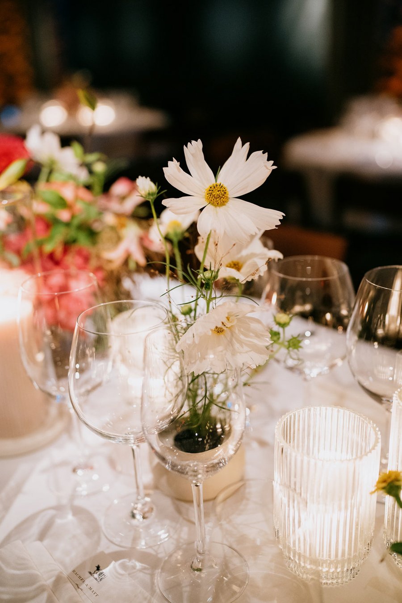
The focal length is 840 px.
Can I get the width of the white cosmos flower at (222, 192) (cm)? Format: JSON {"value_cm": 8.3}
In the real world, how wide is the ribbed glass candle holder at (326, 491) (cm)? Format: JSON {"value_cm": 6.9}
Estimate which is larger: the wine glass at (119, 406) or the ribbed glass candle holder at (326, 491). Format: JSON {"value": "wine glass"}
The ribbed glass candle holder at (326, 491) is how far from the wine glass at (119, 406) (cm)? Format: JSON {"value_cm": 19.2}
